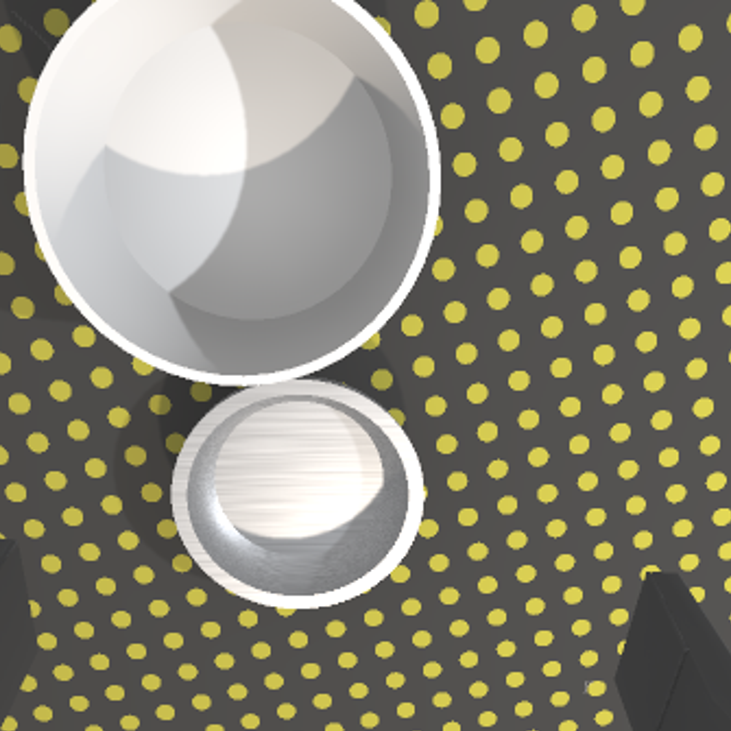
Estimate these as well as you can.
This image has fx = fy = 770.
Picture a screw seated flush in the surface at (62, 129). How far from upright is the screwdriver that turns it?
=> About 85°
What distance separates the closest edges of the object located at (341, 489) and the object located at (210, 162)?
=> About 1.1 cm
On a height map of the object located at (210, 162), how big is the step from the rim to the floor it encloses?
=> About 4.5 cm
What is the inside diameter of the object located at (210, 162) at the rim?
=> About 9.7 cm
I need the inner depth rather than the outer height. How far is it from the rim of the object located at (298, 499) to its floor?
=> About 1.5 cm
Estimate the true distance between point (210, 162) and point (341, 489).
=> About 11.5 cm
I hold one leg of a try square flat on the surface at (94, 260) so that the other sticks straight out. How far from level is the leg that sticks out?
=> About 7°
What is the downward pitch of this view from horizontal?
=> About 74°
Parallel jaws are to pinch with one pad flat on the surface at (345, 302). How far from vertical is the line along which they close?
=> About 81°
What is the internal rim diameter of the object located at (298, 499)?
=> About 7.2 cm
